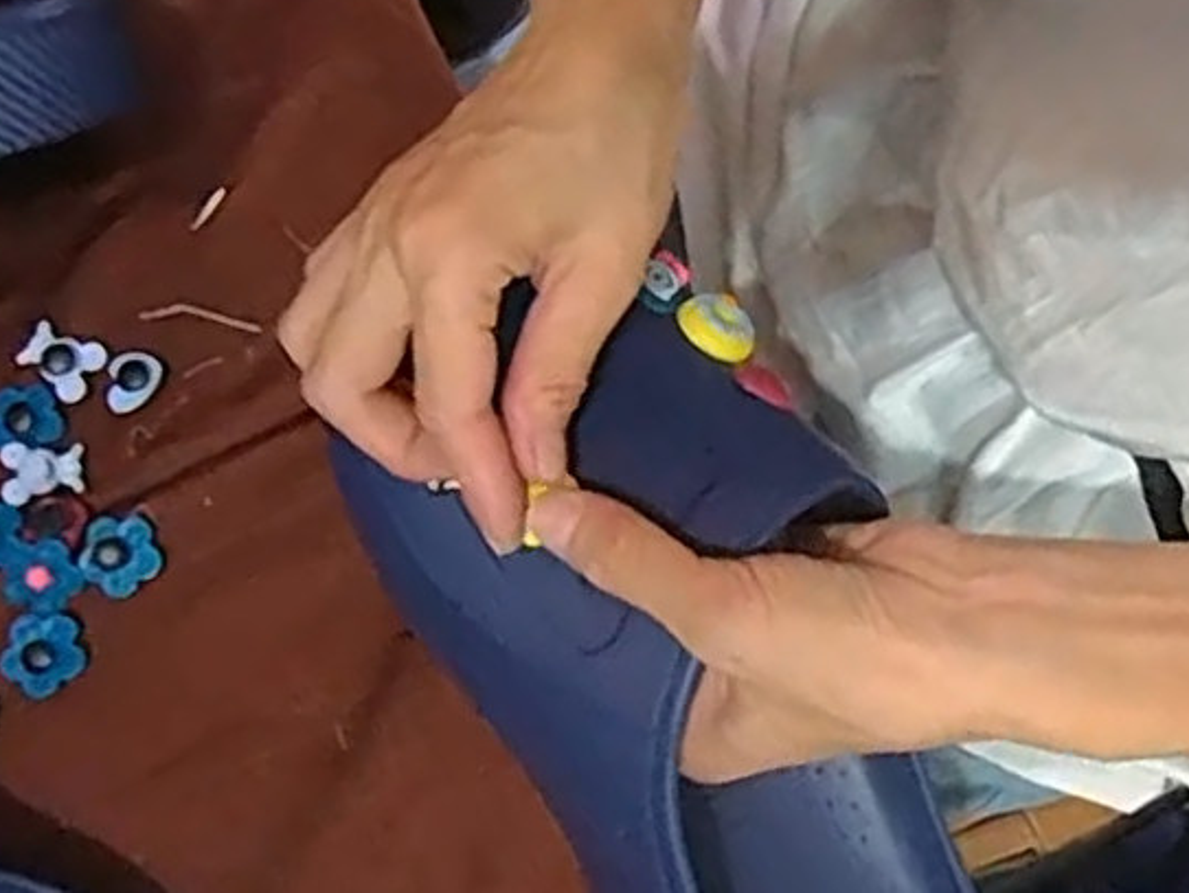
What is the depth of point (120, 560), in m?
0.413
